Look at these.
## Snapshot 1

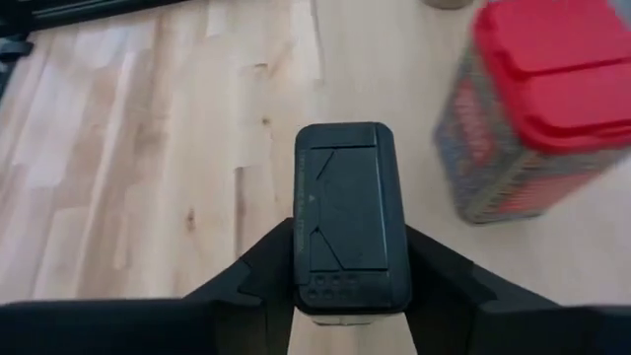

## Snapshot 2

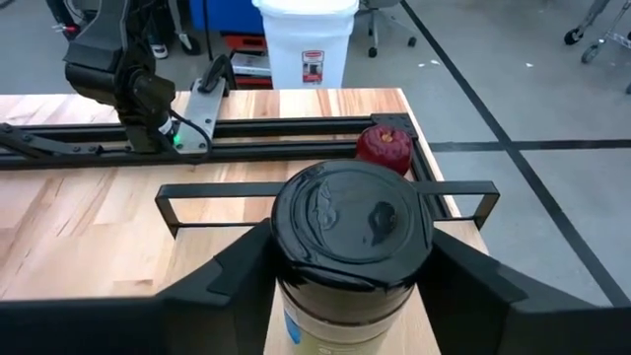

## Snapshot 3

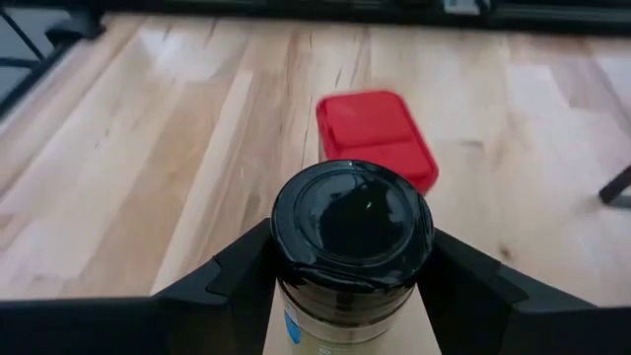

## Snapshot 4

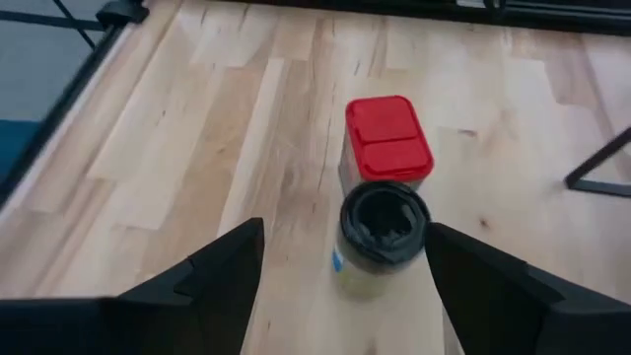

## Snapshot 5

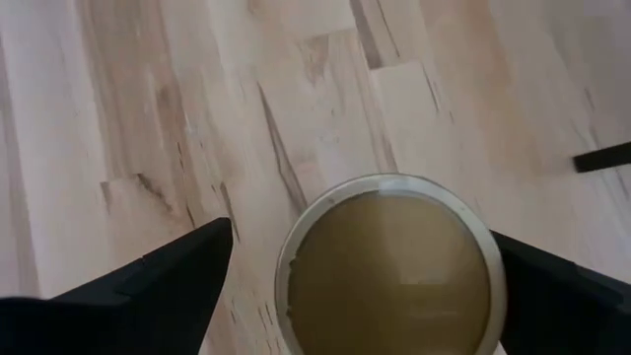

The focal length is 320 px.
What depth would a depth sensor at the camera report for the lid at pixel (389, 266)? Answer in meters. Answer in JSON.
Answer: {"estimate_m": 0.079}
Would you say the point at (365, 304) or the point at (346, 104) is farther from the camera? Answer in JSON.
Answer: {"estimate": "point at (346, 104)"}
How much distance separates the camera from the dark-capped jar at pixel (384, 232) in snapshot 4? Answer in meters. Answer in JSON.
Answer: {"estimate_m": 0.150}
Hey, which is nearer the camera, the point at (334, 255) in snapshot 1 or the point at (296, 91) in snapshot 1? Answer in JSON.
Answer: {"estimate": "point at (334, 255) in snapshot 1"}
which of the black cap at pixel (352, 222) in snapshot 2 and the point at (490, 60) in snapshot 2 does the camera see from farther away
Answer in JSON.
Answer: {"estimate": "point at (490, 60) in snapshot 2"}
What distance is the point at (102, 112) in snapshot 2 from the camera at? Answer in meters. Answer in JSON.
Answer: {"estimate_m": 0.522}
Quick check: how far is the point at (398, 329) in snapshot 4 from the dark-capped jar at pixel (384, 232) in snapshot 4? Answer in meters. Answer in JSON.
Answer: {"estimate_m": 0.115}
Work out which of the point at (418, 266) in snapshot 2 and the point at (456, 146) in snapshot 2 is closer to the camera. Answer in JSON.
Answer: {"estimate": "point at (418, 266) in snapshot 2"}
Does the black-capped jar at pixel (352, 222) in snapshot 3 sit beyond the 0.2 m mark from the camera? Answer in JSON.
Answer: {"estimate": false}
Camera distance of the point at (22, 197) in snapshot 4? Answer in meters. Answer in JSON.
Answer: {"estimate_m": 0.274}
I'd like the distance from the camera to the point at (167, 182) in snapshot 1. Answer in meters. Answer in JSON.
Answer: {"estimate_m": 0.376}
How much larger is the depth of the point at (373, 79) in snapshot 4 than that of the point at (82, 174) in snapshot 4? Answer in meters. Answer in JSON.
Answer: {"estimate_m": 0.060}
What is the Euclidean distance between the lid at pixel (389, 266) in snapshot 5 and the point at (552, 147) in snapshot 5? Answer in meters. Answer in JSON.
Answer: {"estimate_m": 0.182}
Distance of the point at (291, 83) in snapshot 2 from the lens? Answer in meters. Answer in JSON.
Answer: {"estimate_m": 1.573}
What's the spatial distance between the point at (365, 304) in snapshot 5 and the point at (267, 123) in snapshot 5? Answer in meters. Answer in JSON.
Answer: {"estimate_m": 0.143}
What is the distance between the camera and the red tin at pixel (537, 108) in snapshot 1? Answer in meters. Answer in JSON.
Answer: {"estimate_m": 0.097}
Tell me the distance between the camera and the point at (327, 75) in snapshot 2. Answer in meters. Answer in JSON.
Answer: {"estimate_m": 1.570}
